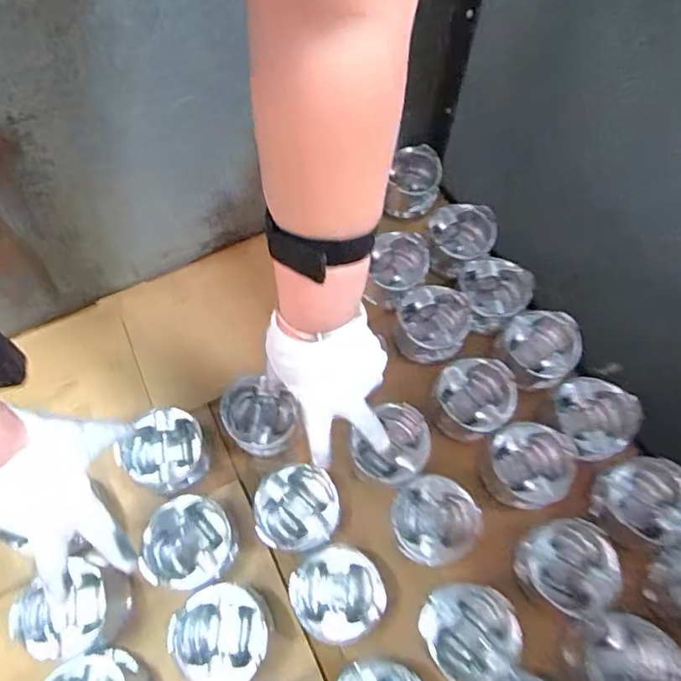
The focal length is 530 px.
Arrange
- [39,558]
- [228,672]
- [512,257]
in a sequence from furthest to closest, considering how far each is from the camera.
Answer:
[512,257] > [228,672] > [39,558]

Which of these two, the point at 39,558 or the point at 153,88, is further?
the point at 153,88

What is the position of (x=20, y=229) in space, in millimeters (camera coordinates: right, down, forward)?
(-339, -118, 557)

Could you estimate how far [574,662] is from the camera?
51.6cm

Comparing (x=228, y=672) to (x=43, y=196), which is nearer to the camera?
(x=228, y=672)

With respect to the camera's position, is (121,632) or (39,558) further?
(121,632)

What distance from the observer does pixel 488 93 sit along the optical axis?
610mm

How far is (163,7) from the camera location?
0.44 meters

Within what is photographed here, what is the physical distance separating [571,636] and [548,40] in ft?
1.97

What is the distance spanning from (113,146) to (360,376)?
34.7 centimetres

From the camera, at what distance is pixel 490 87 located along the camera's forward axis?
60.5cm

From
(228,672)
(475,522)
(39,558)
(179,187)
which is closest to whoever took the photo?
(39,558)

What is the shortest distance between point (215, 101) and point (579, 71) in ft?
1.21

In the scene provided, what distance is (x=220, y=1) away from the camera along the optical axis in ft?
1.48

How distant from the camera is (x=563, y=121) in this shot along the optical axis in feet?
1.84

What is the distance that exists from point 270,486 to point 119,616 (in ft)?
0.64

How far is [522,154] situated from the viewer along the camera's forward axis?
0.61 m

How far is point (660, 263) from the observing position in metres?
0.54

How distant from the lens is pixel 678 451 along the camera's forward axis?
1.887ft

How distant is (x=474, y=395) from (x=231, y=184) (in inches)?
15.26

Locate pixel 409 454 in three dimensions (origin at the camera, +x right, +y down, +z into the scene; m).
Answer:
(0.075, 0.122, 0.566)

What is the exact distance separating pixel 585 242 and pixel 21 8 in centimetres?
57.5

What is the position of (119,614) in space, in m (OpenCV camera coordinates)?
(-0.222, 0.275, 0.526)
